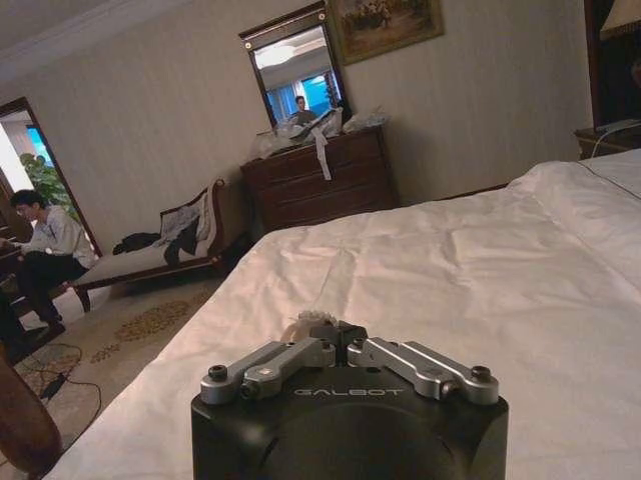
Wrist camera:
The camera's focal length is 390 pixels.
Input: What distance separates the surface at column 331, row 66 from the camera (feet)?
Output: 10.7 ft
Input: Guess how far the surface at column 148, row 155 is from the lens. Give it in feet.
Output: 12.8 ft
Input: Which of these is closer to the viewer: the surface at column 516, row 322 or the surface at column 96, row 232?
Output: the surface at column 516, row 322
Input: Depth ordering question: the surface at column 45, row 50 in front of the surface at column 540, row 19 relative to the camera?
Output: no
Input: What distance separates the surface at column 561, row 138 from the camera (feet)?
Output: 10.5 ft
